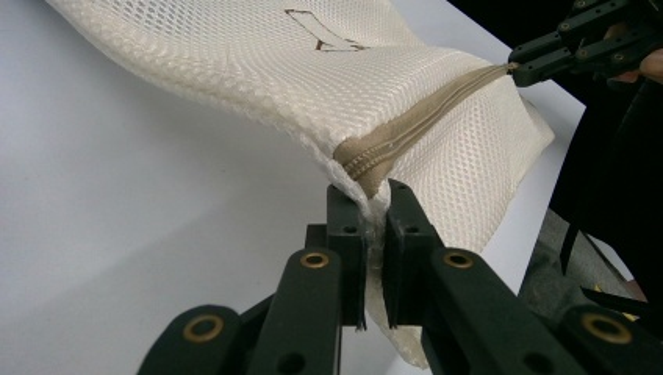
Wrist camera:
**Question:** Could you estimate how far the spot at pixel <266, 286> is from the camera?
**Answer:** about 13.3 cm

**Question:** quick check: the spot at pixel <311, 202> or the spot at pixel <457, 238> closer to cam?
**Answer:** the spot at pixel <457, 238>

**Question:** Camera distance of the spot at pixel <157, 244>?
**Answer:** about 12.7 cm

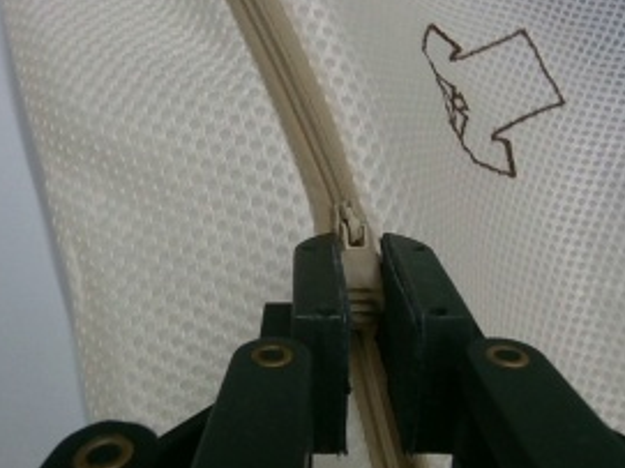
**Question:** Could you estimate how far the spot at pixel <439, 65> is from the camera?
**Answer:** about 19.7 cm

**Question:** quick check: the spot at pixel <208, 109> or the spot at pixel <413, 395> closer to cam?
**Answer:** the spot at pixel <413, 395>

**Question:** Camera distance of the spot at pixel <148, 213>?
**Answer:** about 11.1 cm

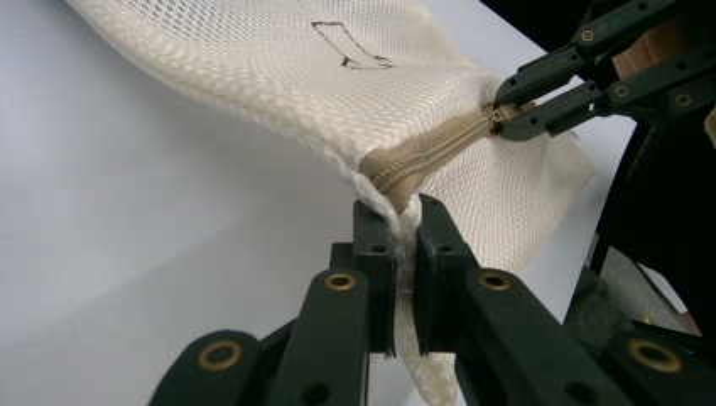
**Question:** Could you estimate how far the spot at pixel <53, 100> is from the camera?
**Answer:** about 14.7 cm

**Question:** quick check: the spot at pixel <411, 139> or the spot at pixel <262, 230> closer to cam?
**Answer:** the spot at pixel <411, 139>

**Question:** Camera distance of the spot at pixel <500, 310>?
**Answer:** about 6.1 cm

